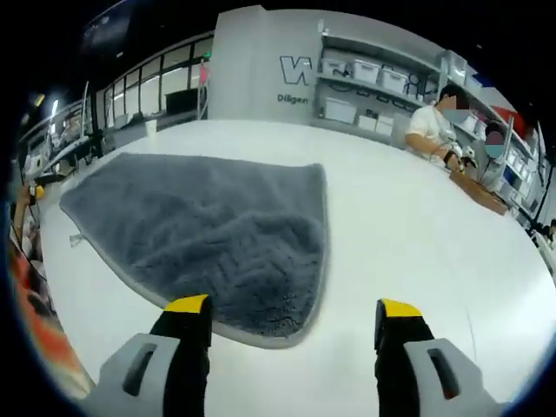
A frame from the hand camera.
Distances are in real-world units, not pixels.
From the spot at pixel (208, 128), how far is the spot at pixel (315, 97)? Roughly is fine.
Answer: Approximately 1.92 m
does the camera sit more than 5 m from the spot at pixel (315, 97)
Write 1 for yes and 0 for no.
Answer: 0
From the camera's viewpoint, is the spot at pixel (227, 90) closer in than the spot at pixel (400, 225)? Write 1 for yes and 0 for no.
Answer: 0
